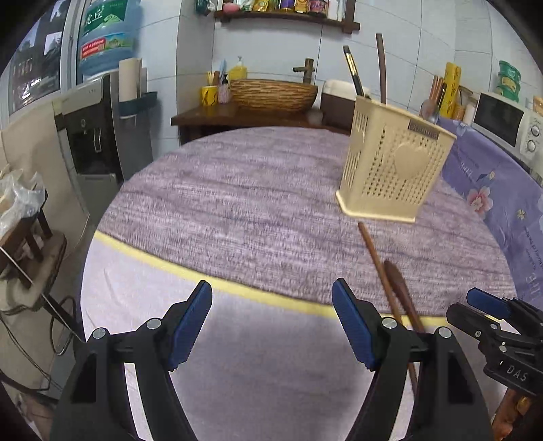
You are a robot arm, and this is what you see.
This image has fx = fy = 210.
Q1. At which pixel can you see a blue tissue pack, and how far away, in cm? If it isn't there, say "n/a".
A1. n/a

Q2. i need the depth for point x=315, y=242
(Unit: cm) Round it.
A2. 23 cm

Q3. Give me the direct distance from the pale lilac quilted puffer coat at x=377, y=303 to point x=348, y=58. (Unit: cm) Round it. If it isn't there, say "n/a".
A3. n/a

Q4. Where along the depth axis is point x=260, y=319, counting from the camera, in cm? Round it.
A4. 16 cm

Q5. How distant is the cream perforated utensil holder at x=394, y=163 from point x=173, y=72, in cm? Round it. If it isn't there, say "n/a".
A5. 90 cm

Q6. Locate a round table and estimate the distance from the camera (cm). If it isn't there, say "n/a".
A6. x=238, y=203, 27 cm

